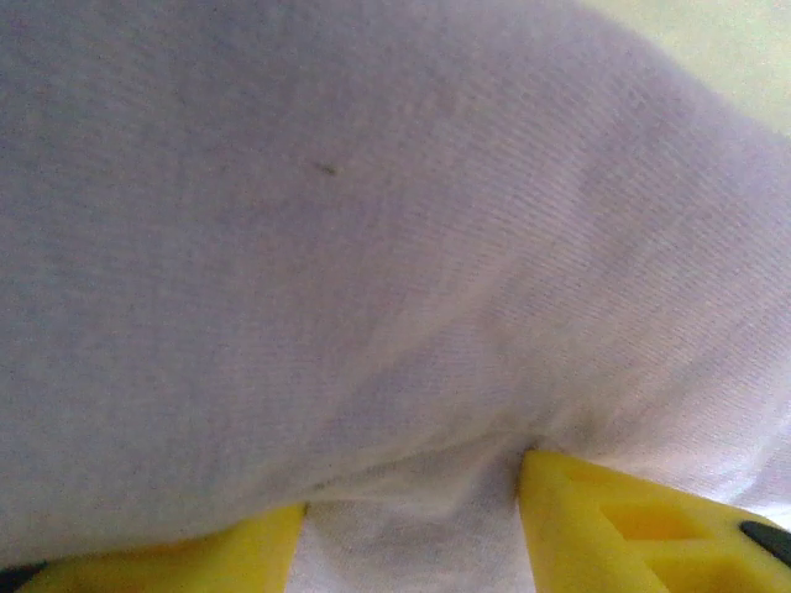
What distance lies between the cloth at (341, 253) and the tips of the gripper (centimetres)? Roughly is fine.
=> 5
